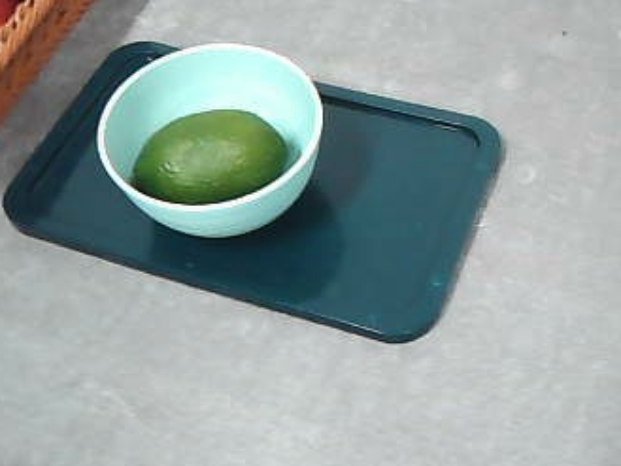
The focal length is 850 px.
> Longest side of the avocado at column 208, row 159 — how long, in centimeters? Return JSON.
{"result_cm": 8.3}
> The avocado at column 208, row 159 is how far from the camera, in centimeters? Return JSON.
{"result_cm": 44.5}
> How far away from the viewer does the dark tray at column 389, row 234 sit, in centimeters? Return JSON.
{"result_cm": 48.0}
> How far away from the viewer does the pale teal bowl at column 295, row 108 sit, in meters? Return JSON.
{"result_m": 0.474}
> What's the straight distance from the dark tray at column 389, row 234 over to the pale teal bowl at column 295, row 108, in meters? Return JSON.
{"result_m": 0.088}
